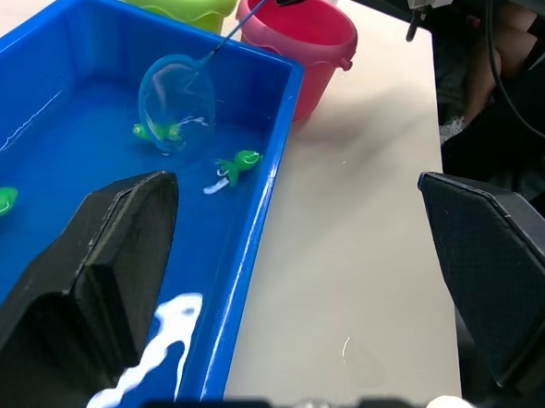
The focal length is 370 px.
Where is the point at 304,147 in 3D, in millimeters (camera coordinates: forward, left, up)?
(359, -31, 56)

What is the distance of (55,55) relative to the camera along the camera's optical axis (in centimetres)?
27.1

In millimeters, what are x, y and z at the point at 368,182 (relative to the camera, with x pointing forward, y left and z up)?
(360, -94, 22)

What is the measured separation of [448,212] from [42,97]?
0.295 m

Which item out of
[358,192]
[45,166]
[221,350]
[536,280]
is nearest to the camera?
[536,280]

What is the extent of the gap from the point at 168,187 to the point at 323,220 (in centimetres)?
23.1

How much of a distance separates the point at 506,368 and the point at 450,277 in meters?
0.023

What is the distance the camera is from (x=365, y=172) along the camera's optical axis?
36.8cm

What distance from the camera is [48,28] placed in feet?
0.835

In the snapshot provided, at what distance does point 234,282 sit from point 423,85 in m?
0.455

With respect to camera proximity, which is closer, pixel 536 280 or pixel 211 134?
pixel 536 280

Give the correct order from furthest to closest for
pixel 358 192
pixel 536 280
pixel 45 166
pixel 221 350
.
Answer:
pixel 358 192 → pixel 45 166 → pixel 221 350 → pixel 536 280

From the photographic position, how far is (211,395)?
14.9 centimetres

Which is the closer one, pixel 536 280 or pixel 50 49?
pixel 536 280

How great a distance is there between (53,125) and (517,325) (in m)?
0.310

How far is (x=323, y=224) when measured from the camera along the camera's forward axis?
1.005ft

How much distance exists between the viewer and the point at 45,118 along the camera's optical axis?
10.86 inches

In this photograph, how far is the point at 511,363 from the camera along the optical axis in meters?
0.065

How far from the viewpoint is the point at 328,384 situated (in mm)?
230

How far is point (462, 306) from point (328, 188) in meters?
0.258

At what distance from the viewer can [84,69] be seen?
304mm

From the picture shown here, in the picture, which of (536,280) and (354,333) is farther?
(354,333)

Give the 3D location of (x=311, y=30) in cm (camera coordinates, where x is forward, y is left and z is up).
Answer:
(38.0, -4.1, 18.2)
